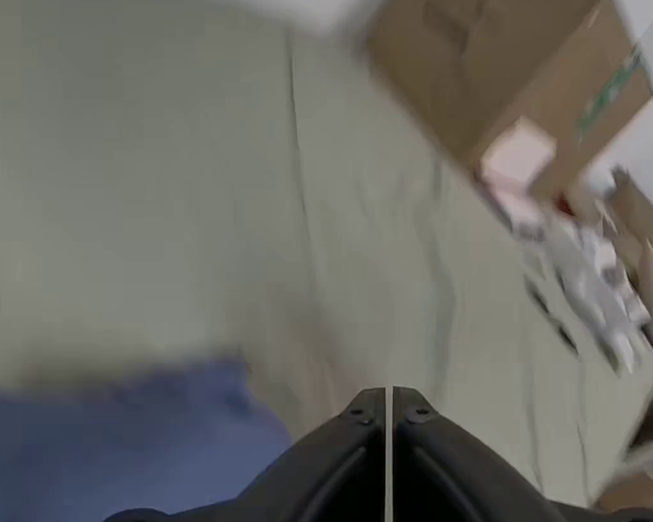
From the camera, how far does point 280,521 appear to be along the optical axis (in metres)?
0.06

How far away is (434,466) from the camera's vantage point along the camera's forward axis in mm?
71

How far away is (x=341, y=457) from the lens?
76 millimetres

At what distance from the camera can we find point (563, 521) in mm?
46

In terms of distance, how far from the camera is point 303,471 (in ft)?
0.23

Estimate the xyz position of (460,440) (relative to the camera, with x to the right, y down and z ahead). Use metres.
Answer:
(0.030, 0.044, 0.076)

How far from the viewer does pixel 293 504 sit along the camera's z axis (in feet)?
0.20

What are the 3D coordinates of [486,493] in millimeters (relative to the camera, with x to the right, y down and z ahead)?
(30, 47, 58)

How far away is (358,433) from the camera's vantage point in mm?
84

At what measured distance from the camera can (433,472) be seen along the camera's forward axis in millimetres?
71

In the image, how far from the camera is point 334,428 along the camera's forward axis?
0.09m
